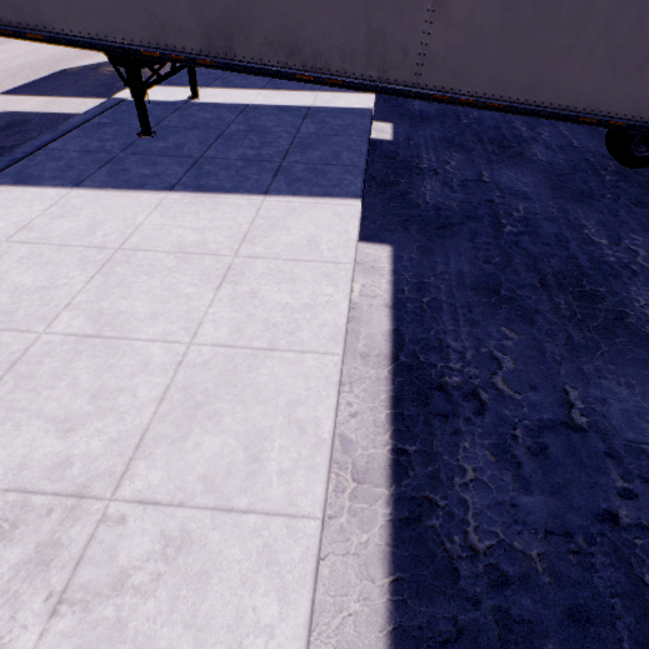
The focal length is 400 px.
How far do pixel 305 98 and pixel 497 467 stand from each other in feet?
26.7

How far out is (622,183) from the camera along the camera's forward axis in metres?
7.24

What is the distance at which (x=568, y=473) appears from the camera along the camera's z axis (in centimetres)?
309

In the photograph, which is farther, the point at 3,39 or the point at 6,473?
the point at 3,39

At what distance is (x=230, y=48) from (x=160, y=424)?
17.3 ft

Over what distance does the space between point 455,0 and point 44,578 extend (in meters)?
6.71

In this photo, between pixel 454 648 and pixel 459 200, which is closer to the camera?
pixel 454 648

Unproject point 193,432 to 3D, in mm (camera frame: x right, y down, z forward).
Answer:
(-868, 719, 2772)

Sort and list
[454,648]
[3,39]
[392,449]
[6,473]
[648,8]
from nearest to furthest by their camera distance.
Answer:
[454,648] → [6,473] → [392,449] → [648,8] → [3,39]

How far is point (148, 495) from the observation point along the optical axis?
2.48m

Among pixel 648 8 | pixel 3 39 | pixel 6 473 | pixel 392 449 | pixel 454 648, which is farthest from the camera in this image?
pixel 3 39

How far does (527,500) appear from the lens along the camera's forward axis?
9.62 feet

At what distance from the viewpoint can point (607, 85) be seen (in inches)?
203

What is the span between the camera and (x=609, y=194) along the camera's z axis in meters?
6.84

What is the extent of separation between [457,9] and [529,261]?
11.0 feet

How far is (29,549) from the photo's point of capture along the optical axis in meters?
2.30

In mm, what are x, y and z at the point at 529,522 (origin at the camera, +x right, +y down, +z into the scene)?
(1486, 1423, 2824)

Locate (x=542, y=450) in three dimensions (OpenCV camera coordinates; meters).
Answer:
(1.81, 1.05, 3.22)

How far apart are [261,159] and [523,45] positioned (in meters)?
3.89

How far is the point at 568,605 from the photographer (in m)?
2.47

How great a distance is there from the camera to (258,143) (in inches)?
258

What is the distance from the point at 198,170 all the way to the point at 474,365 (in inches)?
181

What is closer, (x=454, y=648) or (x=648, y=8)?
(x=454, y=648)
